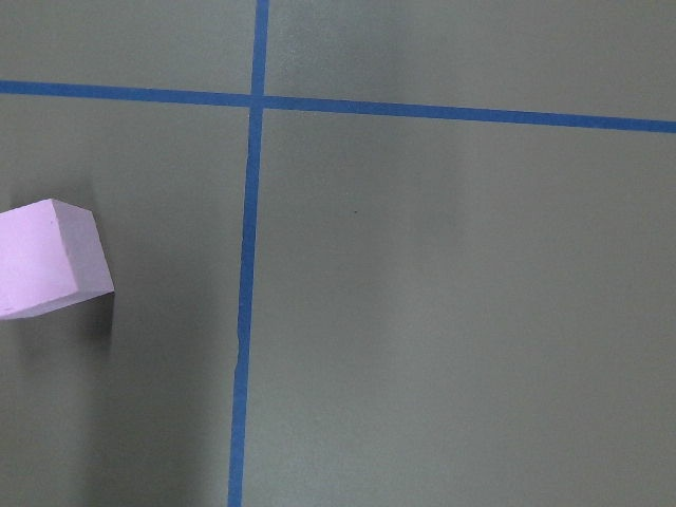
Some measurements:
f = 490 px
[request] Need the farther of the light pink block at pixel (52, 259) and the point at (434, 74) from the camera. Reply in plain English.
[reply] The point at (434, 74), it's more distant.
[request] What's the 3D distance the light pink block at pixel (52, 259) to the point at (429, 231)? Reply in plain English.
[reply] approx 26.3 cm
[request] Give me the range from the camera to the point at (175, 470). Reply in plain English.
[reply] Its depth is about 35.7 cm.
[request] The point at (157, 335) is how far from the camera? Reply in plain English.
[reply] The point at (157, 335) sits about 36.3 cm away.
